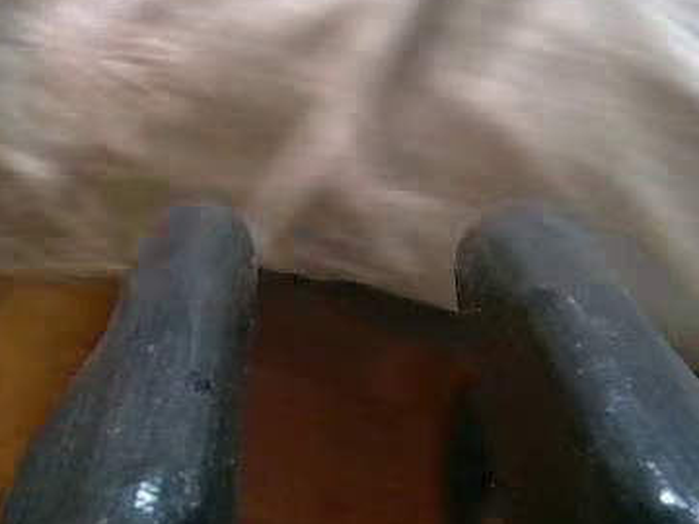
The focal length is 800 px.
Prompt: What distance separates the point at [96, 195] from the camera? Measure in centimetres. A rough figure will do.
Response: 30 cm

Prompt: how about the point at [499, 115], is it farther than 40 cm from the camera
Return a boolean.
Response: False

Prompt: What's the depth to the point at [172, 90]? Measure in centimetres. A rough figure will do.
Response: 26 cm

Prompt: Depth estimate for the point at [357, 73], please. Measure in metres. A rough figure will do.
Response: 0.26 m

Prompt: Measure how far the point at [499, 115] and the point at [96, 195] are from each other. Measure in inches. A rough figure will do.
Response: 6 in

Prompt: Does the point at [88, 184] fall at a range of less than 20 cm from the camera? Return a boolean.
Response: False

